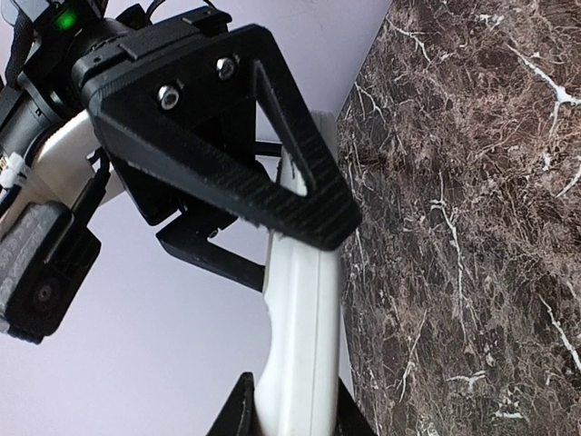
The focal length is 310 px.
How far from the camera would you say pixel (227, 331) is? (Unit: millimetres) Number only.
633
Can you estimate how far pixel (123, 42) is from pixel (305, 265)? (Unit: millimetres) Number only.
93
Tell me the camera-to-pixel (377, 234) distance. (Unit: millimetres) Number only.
553
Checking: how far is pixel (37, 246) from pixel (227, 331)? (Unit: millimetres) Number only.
594
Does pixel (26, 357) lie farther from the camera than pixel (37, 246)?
yes
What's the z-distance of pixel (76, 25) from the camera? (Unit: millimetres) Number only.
133
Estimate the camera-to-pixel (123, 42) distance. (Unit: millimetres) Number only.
84
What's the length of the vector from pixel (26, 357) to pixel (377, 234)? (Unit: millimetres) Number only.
785
